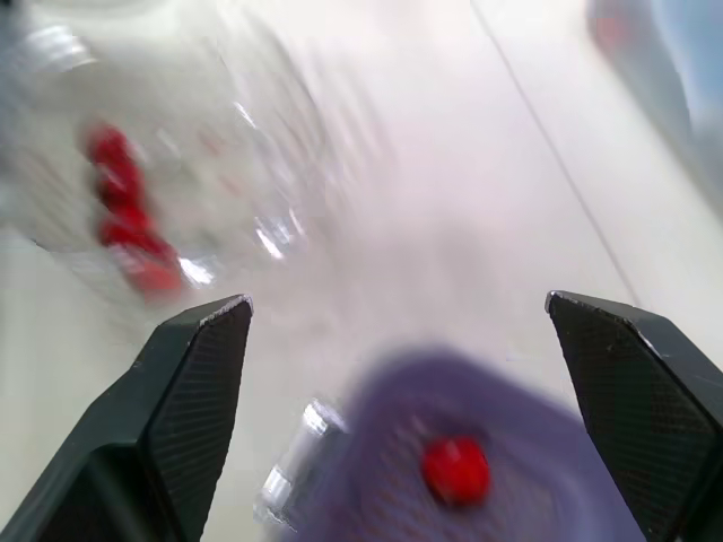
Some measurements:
### Determine the additional camera distance of pixel 513,95 over pixel 402,186.
0.054 m

### Determine the additional camera distance of pixel 238,174 over pixel 615,436.
0.232 m

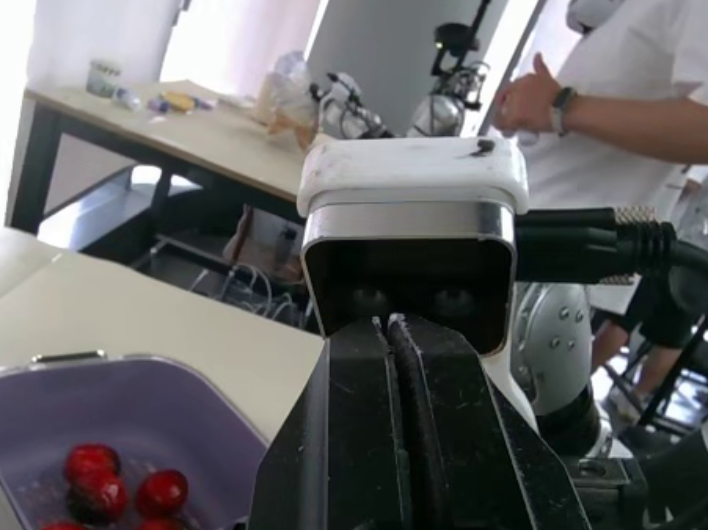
### Determine the additional camera distance of pixel 27,395 over pixel 295,444.
0.278 m

### Determine the additional camera distance of pixel 218,427 over pixel 327,361.
0.307 m

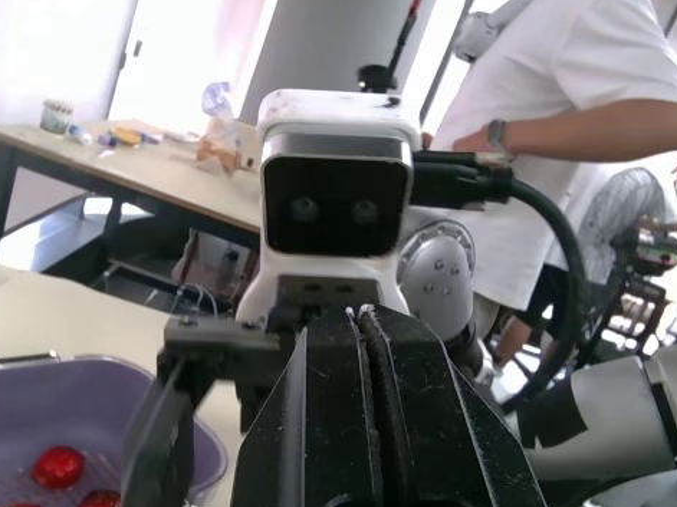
### Determine the additional camera distance of pixel 263,243 over pixel 266,444.
0.114 m

### Determine the additional camera distance of pixel 565,155 over pixel 395,131.
0.714 m

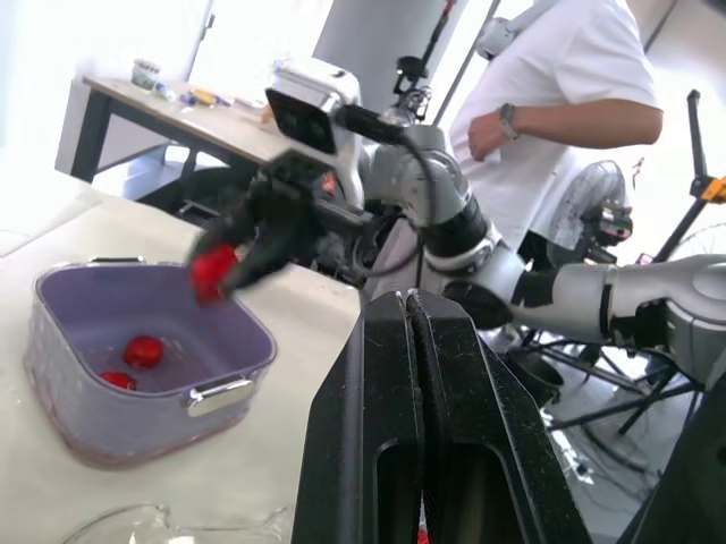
### Determine the additional camera distance of pixel 343,103 over pixel 457,362.
0.186 m

